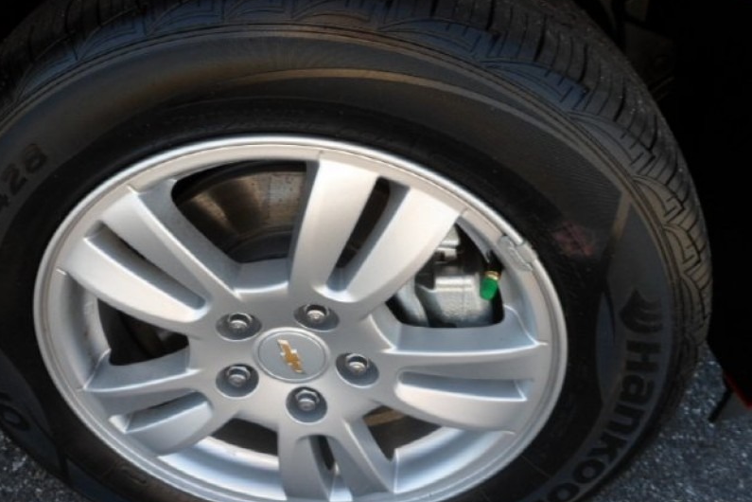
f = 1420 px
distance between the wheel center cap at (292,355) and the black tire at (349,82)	245 mm
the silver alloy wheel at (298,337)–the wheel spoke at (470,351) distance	137 mm
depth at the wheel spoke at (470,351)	1122 mm
